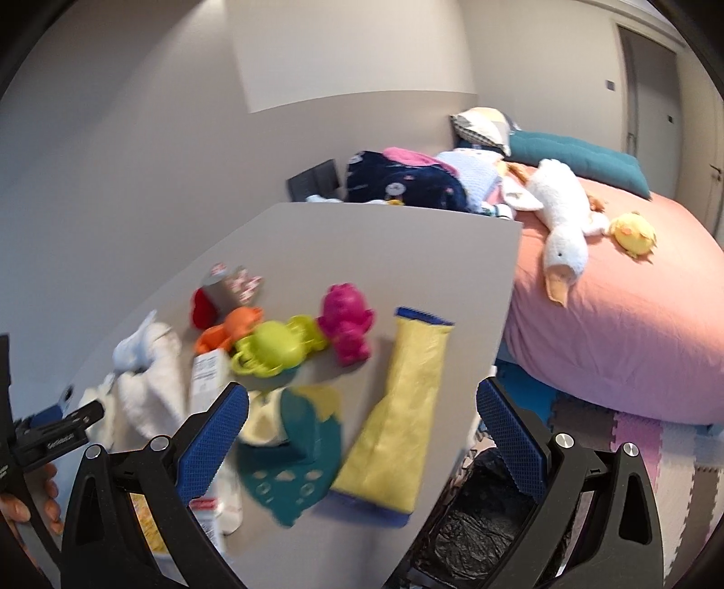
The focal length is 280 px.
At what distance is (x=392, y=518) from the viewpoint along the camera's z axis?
12.4 centimetres

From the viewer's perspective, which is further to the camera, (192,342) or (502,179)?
(502,179)

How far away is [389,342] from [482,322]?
3.23 inches

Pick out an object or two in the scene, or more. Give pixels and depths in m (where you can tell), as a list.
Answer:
- black liner (480,535)
- yellow snack bag (403,408): 0.156 m
- yellow printed wrapper (145,521)
- teal mat (290,467): 0.157 m
- pink bed (634,317)
- white thermometer box (206,378): 0.193 m

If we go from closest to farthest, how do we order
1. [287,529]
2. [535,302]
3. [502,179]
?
[287,529] → [535,302] → [502,179]

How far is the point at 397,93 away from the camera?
85.7 centimetres

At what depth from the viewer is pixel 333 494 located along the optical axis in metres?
0.141

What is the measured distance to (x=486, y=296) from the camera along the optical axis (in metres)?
0.244

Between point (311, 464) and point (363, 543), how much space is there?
0.063m

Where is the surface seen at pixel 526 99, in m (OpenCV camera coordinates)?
(1.557, -1.937, 1.730)

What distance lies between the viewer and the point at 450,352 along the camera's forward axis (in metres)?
0.207

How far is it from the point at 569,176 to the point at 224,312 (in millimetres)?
1247

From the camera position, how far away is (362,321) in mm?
217

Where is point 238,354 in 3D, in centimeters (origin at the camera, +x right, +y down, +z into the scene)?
(-10.0, 4.0, 20.7)

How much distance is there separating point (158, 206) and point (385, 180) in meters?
0.492

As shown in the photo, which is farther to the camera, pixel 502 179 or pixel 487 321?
pixel 502 179

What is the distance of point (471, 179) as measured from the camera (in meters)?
0.828

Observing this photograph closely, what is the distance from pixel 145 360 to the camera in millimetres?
201
